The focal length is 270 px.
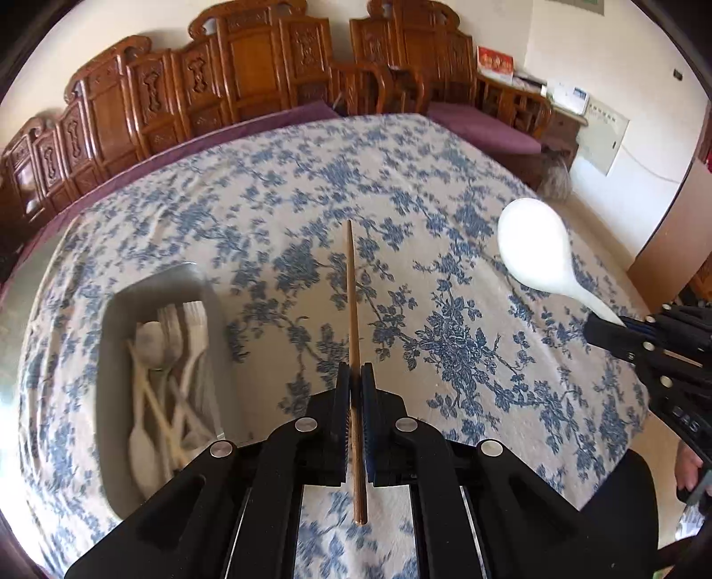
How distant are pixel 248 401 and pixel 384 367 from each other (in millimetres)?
114

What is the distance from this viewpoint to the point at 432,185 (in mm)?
375

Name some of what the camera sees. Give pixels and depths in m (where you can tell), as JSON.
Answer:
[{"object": "wooden chopstick", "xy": [353, 303]}, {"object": "blue-flowered white cloth", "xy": [445, 276], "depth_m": 0.271}, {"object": "grey metal tray", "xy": [104, 401]}]

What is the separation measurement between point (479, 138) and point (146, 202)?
995 mm

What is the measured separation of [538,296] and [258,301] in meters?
0.300

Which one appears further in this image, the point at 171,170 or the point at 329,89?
the point at 329,89

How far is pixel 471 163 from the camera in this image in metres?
0.433

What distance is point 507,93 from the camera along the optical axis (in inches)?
34.87

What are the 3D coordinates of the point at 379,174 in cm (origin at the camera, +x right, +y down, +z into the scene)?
(3.7, -19.8, 38.8)

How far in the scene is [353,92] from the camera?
76.8cm

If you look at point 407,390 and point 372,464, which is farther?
point 407,390

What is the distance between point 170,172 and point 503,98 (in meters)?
1.437

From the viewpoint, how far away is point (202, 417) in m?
0.186

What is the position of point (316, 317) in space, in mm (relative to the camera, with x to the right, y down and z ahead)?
(-35, 13, 243)

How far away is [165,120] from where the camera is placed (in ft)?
2.527

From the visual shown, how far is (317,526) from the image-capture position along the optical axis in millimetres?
144

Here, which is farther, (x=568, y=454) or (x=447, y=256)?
(x=447, y=256)

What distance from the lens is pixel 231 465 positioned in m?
0.056
